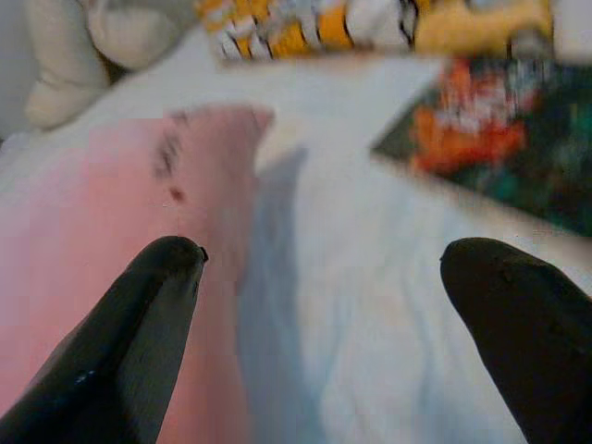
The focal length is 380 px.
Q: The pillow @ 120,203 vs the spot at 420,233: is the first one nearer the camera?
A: yep
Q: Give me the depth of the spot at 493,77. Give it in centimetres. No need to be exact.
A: Close to 32 centimetres.
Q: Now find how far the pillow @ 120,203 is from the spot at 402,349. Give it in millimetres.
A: Close to 200 millimetres.
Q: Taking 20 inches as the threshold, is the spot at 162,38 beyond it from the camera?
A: yep
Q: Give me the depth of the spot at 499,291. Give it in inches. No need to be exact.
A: Depth: 3 inches.
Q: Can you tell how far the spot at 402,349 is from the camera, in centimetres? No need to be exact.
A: Close to 24 centimetres.
